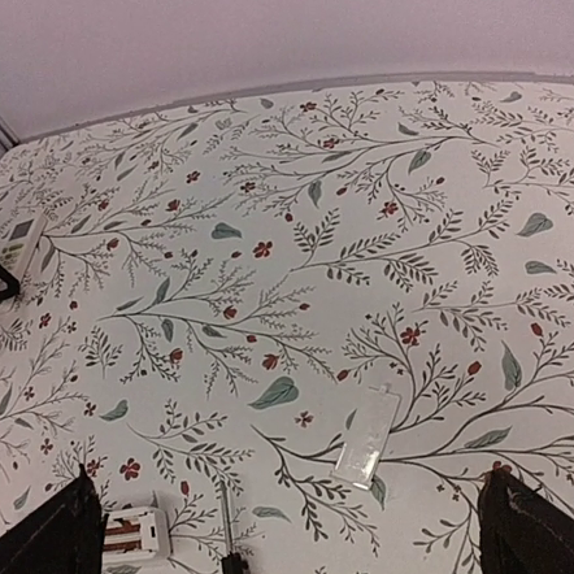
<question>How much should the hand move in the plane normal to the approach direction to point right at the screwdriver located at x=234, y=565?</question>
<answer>Left 3.0 centimeters and down 15.7 centimeters.</answer>
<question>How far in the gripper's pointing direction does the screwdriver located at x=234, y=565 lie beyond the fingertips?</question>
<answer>Approximately 6.5 centimeters.</answer>
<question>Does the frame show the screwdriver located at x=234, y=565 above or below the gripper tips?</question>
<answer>Below.</answer>
